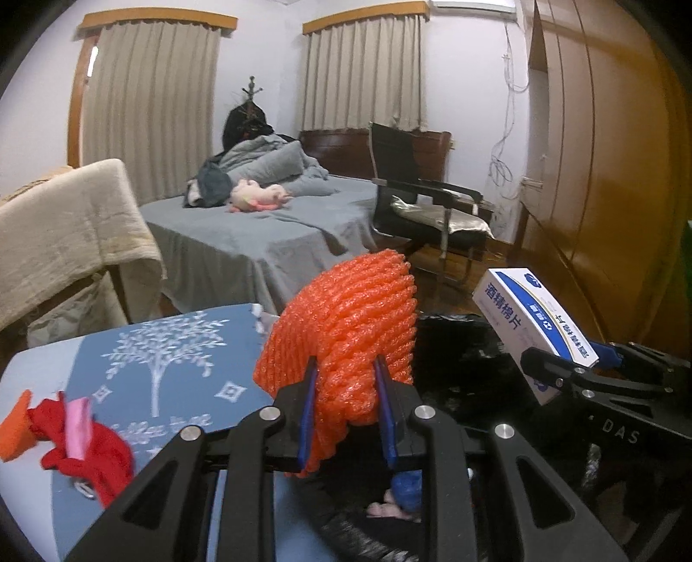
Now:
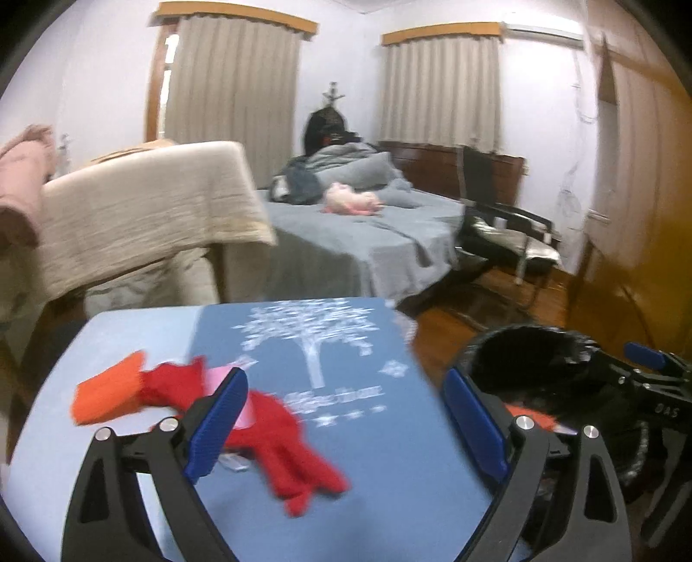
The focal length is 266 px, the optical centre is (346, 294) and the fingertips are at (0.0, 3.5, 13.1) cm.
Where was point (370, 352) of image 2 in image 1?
[209, 372]
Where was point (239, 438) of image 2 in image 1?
[79, 468]
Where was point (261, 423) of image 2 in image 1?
[94, 455]
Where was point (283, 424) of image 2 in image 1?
[113, 456]
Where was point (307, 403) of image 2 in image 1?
[144, 433]
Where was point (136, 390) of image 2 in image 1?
[28, 427]
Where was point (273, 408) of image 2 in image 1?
[110, 440]
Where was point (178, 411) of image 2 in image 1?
[55, 444]
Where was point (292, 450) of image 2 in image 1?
[111, 483]
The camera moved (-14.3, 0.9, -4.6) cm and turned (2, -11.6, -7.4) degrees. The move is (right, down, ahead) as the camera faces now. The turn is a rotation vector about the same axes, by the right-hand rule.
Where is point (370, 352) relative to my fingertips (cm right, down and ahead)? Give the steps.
Match in image 1: (209, 372)
Lens distortion: too large to triangulate
Depth by eye ≈ 34.6 cm
Right of the camera ≈ 3.2 cm
Down from the camera ≈ 7.7 cm
Offset = (right, down, depth) - fingertips = (3.2, 7.7, 34.6) - (0.0, 3.5, 13.1) = (3.2, 4.2, 21.5) cm
Between the fingers? no
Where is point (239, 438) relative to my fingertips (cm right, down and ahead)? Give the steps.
Match in image 1: (79, 468)
Lens distortion: too large to triangulate
Depth by eye ≈ 18.7 cm
Right of the camera ≈ -9.0 cm
Down from the camera ≈ 12.1 cm
Offset = (right, down, depth) - fingertips = (-9.0, 12.1, 18.7) - (0.0, 3.5, 13.1) = (-9.0, 8.6, 5.6) cm
Between the fingers? no
